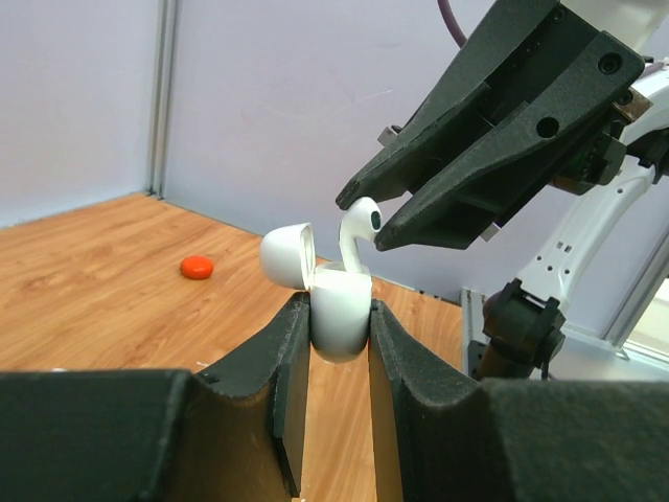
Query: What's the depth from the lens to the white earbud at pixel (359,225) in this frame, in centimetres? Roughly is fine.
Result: 14 cm
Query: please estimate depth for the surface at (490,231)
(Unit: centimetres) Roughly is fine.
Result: 20 cm
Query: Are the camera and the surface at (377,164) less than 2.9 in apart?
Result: no
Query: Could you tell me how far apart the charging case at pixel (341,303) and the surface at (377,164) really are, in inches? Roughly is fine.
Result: 2 in
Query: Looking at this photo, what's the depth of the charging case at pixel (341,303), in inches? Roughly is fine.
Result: 5 in
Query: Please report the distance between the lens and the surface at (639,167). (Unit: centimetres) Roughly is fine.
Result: 45 cm
